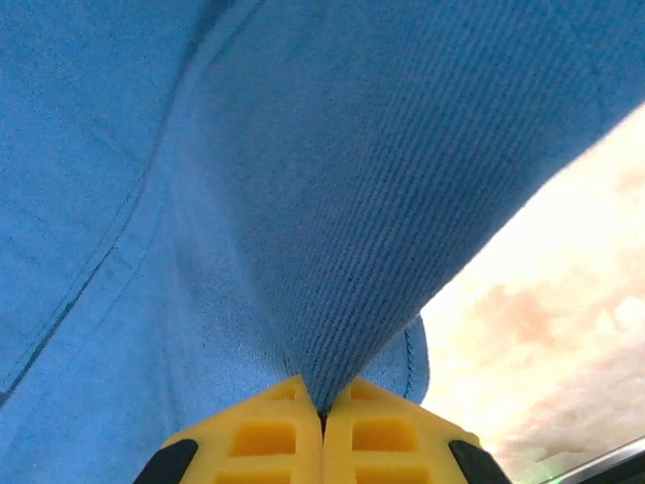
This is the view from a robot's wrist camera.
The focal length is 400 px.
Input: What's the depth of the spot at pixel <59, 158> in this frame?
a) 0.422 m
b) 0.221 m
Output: b)
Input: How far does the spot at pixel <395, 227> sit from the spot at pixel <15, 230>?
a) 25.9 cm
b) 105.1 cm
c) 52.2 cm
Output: a)
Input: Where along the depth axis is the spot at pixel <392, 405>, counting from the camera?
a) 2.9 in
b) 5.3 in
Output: a)
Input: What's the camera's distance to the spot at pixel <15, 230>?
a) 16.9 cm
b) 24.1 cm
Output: b)
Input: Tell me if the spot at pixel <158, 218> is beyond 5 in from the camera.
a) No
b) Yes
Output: b)
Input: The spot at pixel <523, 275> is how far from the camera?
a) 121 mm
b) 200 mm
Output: b)
